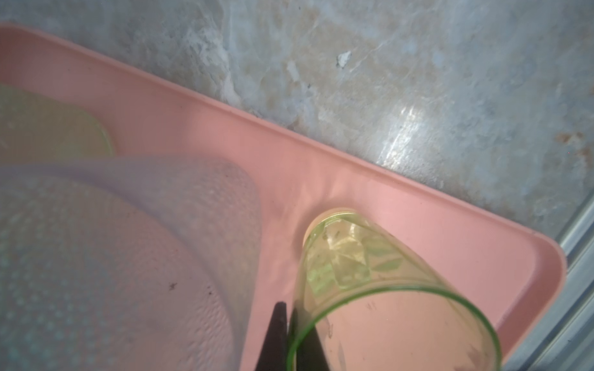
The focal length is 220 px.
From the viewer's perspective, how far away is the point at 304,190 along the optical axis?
142 mm

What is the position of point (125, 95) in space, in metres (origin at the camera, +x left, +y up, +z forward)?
(0.102, 0.050, 0.130)

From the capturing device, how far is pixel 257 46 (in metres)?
0.13

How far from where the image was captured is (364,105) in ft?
0.44

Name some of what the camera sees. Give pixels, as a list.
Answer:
- frosted tall glass (125,246)
- yellow-green glass (346,259)

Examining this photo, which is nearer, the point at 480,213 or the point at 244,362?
the point at 480,213

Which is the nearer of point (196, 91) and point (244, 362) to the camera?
point (196, 91)

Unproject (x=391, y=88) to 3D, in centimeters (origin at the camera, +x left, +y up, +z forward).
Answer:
(-5.6, 5.4, 13.0)

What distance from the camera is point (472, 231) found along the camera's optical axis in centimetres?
14.7

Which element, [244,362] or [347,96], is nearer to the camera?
[347,96]

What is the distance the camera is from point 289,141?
134 mm

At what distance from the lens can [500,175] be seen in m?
0.14

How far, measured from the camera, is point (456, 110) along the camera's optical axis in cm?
13.3

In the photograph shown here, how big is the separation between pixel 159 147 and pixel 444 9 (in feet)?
0.60

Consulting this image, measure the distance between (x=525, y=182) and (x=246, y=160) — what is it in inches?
7.15

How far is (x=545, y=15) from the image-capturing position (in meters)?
0.12

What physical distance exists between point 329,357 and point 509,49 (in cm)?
19.1

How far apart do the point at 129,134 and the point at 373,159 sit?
0.507 feet
